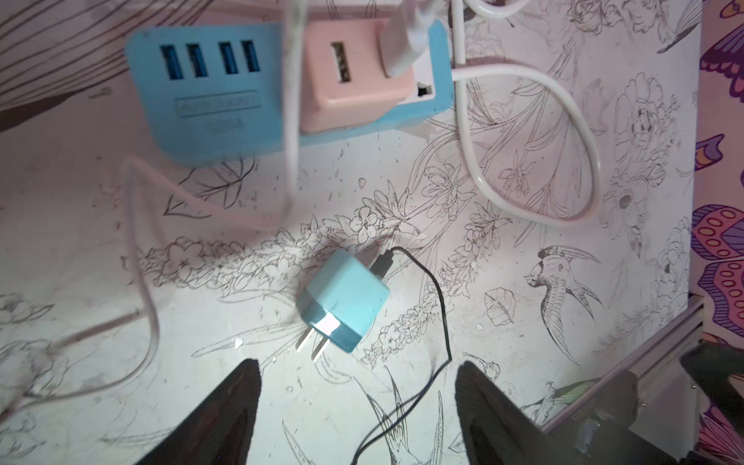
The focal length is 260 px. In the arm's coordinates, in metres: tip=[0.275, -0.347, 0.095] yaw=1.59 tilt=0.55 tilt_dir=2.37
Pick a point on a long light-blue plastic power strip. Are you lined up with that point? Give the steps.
Long light-blue plastic power strip: pixel (205, 71)
Spot straight below the gripper: (320, 315)
Offset right in the picture ≈ -0.049 m
Offset up in the picture ≈ 0.112 m
Picture right, in the arm's axes = (cos(yaw), sin(yaw)) = (cos(1.59), sin(1.59)) = (-0.019, 1.000)
Picture up, in the arm's axes = (-sin(yaw), cos(yaw)) = (-1.000, -0.019)
Move = offset right · picture right + offset up · picture up = -0.049 · (-0.019, 1.000) + 0.112 · (-1.000, -0.019) = (-0.111, -0.051) m
New position = tip + move = (0.275, -0.347) + (-0.111, -0.051) = (0.164, -0.398) m
Distance to move = √((-0.111)² + (-0.051)²) = 0.122 m
Lined up (within 0.02 m)? 0.122 ≥ 0.02, so no
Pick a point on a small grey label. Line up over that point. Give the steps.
Small grey label: pixel (238, 100)
Spot straight below the gripper: (320, 315)
Offset right in the picture ≈ -0.036 m
Offset up in the picture ≈ 0.102 m
Picture right, in the arm's axes = (cos(yaw), sin(yaw)) = (cos(1.59), sin(1.59)) = (-0.019, 1.000)
Picture up, in the arm's axes = (-sin(yaw), cos(yaw)) = (-1.000, -0.019)
Move = offset right · picture right + offset up · picture up = -0.036 · (-0.019, 1.000) + 0.102 · (-1.000, -0.019) = (-0.101, -0.038) m
New position = tip + move = (0.275, -0.347) + (-0.101, -0.038) = (0.174, -0.385) m
Distance to move = √((-0.101)² + (-0.038)²) = 0.108 m
Lined up already (within 0.02 m)? 0.108 ≥ 0.02, so no
